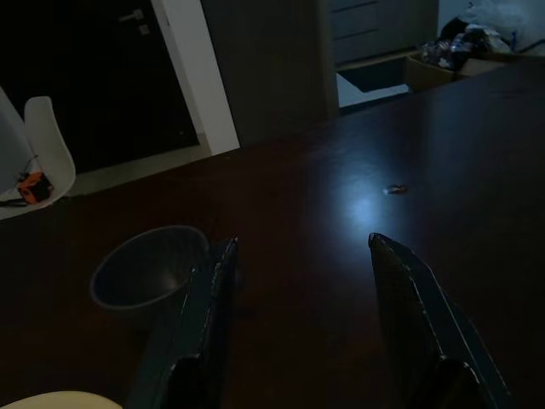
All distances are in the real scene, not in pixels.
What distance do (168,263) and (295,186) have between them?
19.3 centimetres

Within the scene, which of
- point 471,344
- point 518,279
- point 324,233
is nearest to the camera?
point 471,344

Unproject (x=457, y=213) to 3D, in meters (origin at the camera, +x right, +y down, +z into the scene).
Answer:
(0.182, 0.009, 0.349)

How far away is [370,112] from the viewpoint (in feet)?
1.952

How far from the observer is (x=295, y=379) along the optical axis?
0.784ft

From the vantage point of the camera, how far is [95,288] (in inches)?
11.05

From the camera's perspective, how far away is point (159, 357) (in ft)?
0.212

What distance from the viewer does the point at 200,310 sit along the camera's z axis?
74 mm

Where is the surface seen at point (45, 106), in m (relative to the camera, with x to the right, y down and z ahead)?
(-0.855, -0.362, 1.276)

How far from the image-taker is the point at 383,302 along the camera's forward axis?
99 millimetres

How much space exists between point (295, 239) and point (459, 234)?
15.5 cm

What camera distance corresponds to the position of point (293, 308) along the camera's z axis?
288 mm

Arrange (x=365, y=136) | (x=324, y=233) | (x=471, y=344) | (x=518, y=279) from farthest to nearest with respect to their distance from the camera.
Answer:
(x=365, y=136) → (x=324, y=233) → (x=518, y=279) → (x=471, y=344)

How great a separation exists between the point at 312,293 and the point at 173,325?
0.240 meters

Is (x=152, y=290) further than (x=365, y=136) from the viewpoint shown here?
No

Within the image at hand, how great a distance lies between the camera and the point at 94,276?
0.290m

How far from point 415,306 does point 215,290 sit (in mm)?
45

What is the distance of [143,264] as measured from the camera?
325 millimetres

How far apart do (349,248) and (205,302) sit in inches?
10.94

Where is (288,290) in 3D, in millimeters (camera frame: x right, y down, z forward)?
(10, 75, 303)

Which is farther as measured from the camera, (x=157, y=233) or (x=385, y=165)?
(x=385, y=165)

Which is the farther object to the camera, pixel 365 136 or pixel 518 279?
pixel 365 136

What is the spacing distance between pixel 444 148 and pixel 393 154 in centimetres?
6.4
